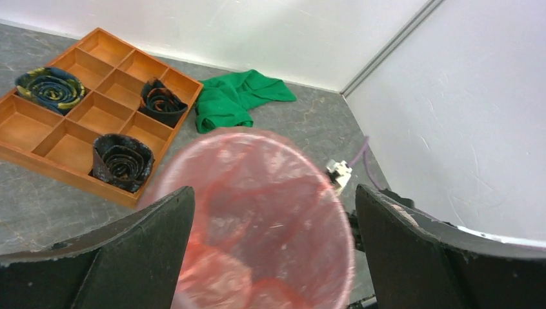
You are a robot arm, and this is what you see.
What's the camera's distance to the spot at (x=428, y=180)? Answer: 34.7 inches
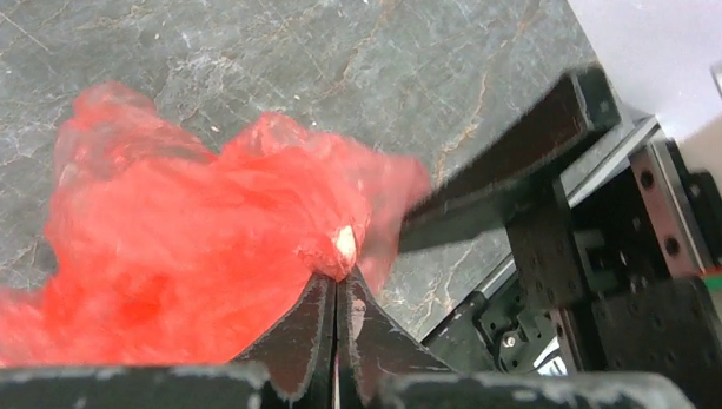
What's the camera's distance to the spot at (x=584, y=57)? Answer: 23.8 inches
